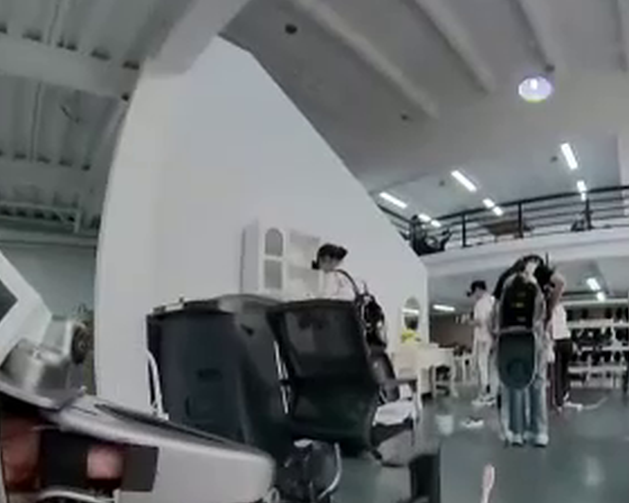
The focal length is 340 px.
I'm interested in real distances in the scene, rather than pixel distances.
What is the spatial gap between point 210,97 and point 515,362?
11.151ft

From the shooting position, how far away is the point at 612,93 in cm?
405.6

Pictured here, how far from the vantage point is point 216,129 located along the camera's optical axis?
3.307 metres

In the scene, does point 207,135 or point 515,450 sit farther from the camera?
point 207,135

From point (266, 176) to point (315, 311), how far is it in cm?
244.6

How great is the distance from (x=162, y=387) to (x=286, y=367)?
726 mm

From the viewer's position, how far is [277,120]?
3890 millimetres

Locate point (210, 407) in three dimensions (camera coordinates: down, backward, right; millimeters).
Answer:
(694, -1627, -540)

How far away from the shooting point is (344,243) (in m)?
4.154

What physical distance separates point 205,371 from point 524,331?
2.034 m

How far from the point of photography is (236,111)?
11.540 ft

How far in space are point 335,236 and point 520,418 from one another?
279.1 cm

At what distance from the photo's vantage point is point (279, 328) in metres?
1.628

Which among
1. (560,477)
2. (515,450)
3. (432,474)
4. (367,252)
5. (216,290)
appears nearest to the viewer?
(432,474)

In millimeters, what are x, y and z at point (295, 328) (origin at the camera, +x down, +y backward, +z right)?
(330, -1551, -92)

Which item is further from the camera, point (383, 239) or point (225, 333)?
point (383, 239)

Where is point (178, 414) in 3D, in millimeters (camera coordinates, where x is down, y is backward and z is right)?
(746, -1700, -733)

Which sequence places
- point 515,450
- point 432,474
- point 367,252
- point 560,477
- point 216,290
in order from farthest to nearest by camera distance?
point 367,252 > point 216,290 > point 515,450 > point 560,477 > point 432,474

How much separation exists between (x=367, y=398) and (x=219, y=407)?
746 mm

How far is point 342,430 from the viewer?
1.315 metres

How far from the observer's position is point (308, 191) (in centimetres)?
399.7

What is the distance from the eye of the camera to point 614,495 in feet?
2.880
